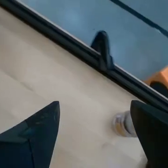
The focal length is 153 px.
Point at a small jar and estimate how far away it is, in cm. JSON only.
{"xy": [124, 123], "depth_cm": 23.7}
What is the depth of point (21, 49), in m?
0.28
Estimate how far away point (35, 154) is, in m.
0.07
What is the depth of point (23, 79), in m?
0.26
